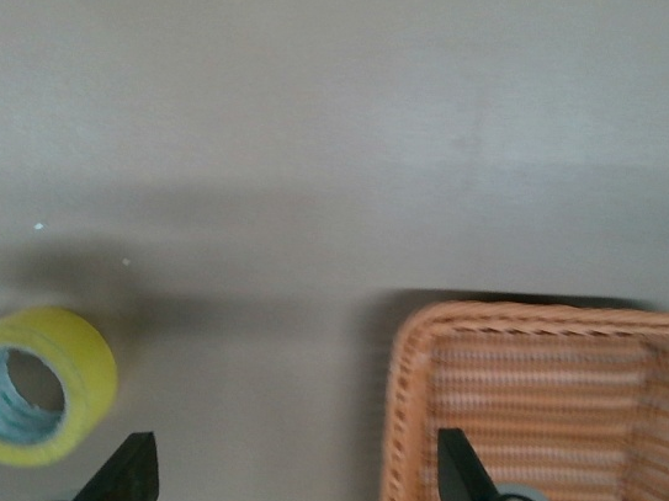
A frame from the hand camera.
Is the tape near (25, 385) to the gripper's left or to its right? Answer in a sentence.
To center on the tape near (25, 385), the arm must translate left.
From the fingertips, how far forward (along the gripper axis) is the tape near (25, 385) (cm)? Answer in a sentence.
The axial distance from the jaws to the tape near (25, 385) is 20.1 cm.
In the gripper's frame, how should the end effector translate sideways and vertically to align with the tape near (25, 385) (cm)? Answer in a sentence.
To line the gripper up with the tape near (25, 385) in its own frame, it should move 22.5 cm to the left and 5.8 cm down.
